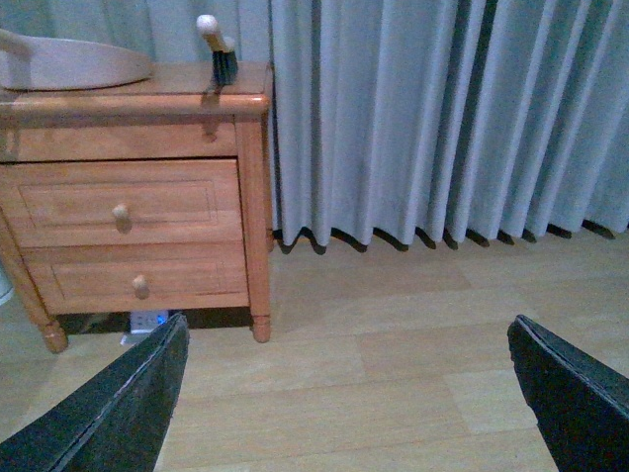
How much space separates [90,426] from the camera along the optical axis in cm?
6.4

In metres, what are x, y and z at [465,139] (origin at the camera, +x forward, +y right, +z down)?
(0.925, 0.354, -0.228)

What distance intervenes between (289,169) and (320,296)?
33.1 cm

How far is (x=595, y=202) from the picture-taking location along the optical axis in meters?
1.045

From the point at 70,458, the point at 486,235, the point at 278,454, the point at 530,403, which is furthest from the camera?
the point at 486,235

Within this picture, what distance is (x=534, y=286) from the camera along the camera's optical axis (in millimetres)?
1054

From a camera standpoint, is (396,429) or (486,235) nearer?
(396,429)

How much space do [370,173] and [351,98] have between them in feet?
0.575

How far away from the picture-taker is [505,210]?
998 mm

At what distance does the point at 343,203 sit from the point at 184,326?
0.919 meters

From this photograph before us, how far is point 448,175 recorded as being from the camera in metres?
0.955

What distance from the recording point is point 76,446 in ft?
0.200

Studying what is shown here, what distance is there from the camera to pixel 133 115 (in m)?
0.564

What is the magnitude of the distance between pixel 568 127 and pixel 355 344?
71.0 centimetres

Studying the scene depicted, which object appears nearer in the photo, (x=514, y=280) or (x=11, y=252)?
(x=11, y=252)

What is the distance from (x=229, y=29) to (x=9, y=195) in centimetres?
52.1

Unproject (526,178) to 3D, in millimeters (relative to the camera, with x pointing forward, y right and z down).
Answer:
(945, 510, -138)

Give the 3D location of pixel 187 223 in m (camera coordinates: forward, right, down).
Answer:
(0.667, -0.215, -0.022)

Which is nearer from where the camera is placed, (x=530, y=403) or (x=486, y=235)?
(x=530, y=403)

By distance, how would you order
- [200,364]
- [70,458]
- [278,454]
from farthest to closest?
[200,364] > [278,454] > [70,458]

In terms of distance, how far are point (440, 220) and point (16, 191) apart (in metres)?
0.882

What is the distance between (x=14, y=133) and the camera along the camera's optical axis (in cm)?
56.9

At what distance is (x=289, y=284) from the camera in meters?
1.043
